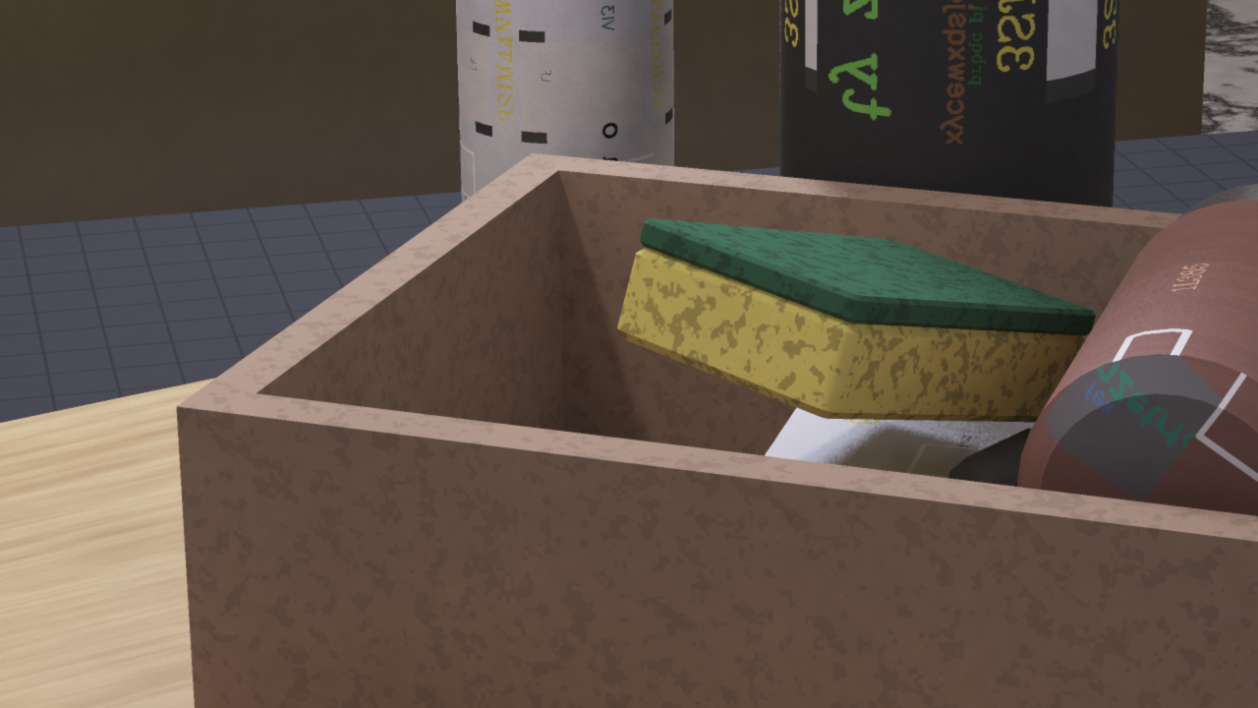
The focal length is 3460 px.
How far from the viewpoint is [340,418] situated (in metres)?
0.72

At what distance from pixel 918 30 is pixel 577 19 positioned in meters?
0.12

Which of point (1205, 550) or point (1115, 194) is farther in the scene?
point (1115, 194)

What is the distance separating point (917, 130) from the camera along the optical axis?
2.846 ft

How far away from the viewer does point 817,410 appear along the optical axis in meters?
0.72

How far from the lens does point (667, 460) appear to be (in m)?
0.70

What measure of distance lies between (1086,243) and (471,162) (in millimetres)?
206

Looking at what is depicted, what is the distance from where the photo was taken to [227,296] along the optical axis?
103.4 cm

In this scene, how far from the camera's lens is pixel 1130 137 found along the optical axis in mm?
1325

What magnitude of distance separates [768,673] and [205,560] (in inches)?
4.99

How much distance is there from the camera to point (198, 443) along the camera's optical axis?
2.395 ft

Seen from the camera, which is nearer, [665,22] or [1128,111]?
[665,22]

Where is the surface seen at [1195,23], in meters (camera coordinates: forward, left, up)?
(1.316, -0.216, 0.126)

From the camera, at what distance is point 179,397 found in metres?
0.95

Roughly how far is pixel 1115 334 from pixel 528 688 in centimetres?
14.2

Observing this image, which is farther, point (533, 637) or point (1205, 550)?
point (533, 637)

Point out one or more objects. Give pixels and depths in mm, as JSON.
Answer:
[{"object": "sponge", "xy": [849, 324], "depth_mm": 714}]

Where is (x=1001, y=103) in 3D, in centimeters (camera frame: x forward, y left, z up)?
(86.5, -9.3, 6.3)
